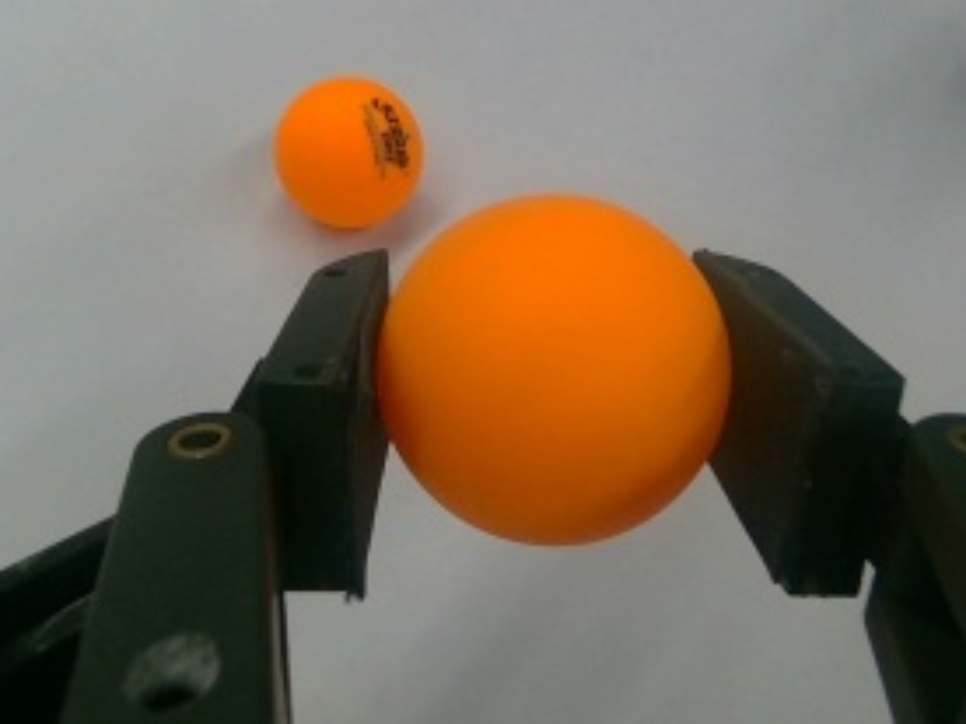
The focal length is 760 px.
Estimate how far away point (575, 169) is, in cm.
23.8
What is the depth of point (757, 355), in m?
0.084
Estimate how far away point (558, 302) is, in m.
0.081
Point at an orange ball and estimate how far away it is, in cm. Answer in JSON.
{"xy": [551, 372], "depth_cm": 7.9}
